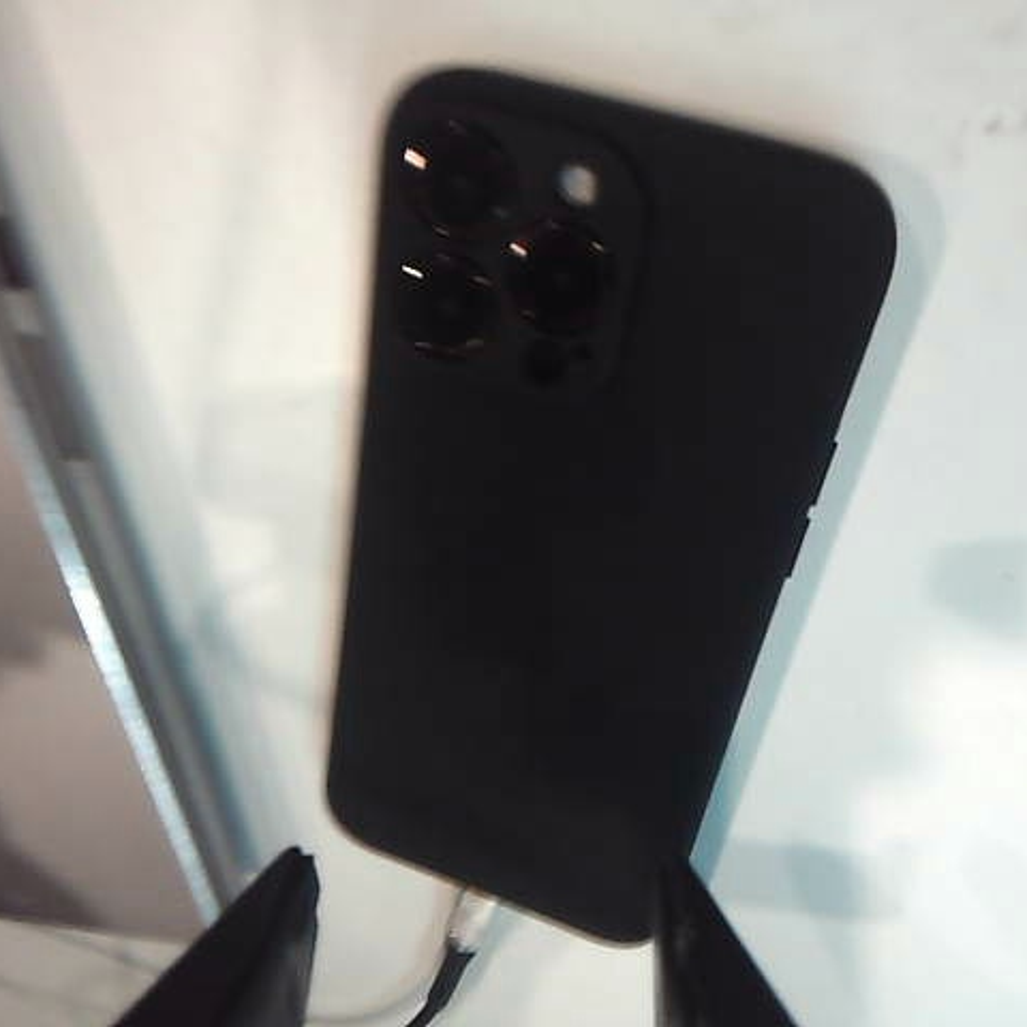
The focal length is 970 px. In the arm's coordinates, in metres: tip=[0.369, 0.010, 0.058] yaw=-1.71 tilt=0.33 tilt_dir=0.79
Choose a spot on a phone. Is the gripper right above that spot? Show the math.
Phone: at (602, 516)
Where the gripper would land: (666, 562)
Gap right in the picture: about -0.011 m
Gap up in the picture: about 0.008 m
Picture right, in the arm's axes = (cos(yaw), sin(yaw)) = (cos(-1.71), sin(-1.71)) = (-0.139, -0.990)
Picture up, in the arm's axes = (-sin(yaw), cos(yaw)) = (0.990, -0.139)
Move = gap right * picture right + gap up * picture up = -0.011 * (-0.139, -0.990) + 0.008 * (0.990, -0.139) = (0.009, 0.010) m
New position = tip + move = (0.369, 0.010) + (0.009, 0.010) = (0.378, 0.020) m
Distance to move = sqrt(0.009^2 + 0.010^2) = 0.013 m
Lined up (within 0.02 m)? 0.013 < 0.02, so yes
